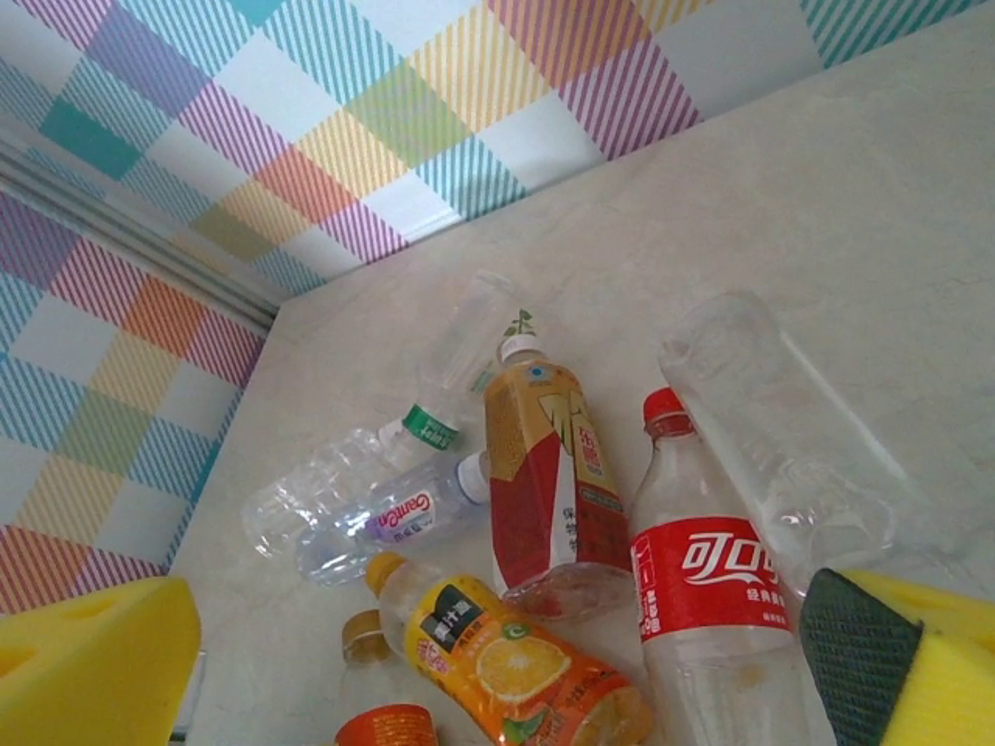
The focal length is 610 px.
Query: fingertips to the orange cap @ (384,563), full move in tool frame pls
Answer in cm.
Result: You'd move 7.3 cm to the left, 22.1 cm down and 24.3 cm forward.
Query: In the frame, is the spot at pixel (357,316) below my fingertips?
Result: No.
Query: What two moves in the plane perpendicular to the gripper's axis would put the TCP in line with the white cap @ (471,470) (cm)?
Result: The alignment correction needed for the white cap @ (471,470) in the tool frame is 1.5 cm to the left and 15.7 cm down.
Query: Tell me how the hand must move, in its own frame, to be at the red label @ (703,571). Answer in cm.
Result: Measured from the fingertips in the tool frame, the red label @ (703,571) lies 8.5 cm to the right, 11.0 cm down and 12.1 cm forward.
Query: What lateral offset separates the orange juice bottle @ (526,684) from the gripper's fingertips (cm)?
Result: Just about 1.4 cm to the right.
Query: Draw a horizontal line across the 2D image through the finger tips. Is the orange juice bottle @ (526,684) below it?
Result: Yes.
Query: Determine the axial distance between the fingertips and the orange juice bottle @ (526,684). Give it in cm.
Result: It's 12.0 cm.
